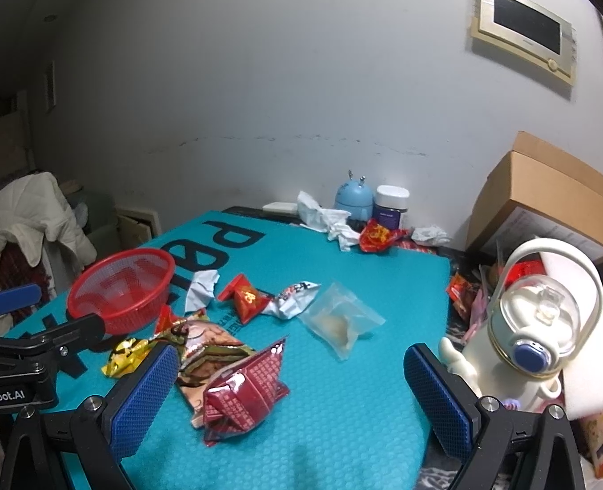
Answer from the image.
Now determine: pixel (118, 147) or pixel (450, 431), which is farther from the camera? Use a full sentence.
Between pixel (118, 147) and pixel (450, 431), the one lying at greater depth is pixel (118, 147).
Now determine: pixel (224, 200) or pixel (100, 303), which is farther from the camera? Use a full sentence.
Between pixel (224, 200) and pixel (100, 303), the one lying at greater depth is pixel (224, 200).
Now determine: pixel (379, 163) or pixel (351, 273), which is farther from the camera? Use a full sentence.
Between pixel (379, 163) and pixel (351, 273), the one lying at greater depth is pixel (379, 163).
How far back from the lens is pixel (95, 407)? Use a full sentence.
The camera sees pixel (95, 407) at a depth of 54 millimeters.
